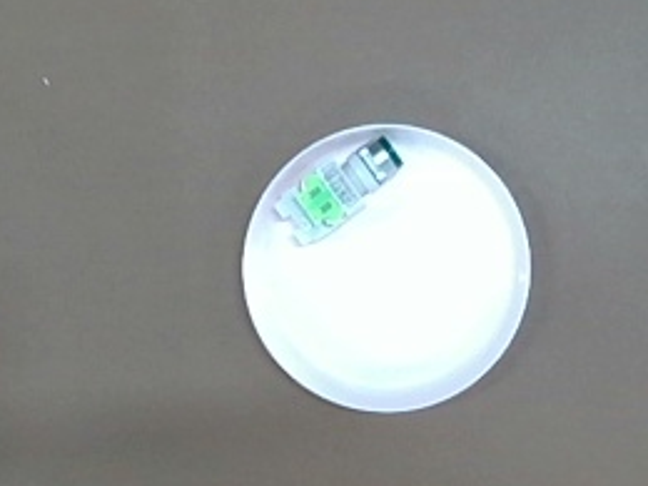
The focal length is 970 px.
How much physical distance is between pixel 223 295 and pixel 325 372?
0.085 m

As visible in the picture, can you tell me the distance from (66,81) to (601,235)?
365 millimetres

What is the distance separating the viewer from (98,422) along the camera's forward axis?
0.651m

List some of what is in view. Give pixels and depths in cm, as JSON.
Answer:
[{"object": "pink plate", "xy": [434, 342], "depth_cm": 62.4}]

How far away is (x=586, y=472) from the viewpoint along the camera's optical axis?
0.620 metres

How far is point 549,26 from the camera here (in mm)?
626

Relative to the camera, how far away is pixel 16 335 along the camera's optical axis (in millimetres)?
656

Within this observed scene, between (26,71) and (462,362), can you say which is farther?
(26,71)

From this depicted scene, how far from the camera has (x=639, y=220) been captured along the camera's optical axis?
0.619m

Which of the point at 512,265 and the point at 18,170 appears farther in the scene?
the point at 18,170

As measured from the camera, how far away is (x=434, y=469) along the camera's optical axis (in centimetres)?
62.9

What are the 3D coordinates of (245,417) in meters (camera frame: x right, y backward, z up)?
(-0.052, -0.642, -0.117)

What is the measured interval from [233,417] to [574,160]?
281 mm

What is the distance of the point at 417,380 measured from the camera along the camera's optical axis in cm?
62.4

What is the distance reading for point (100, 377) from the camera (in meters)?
0.651

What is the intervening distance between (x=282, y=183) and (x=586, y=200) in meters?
0.197

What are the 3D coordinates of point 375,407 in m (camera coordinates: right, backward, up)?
(0.033, -0.618, -0.107)
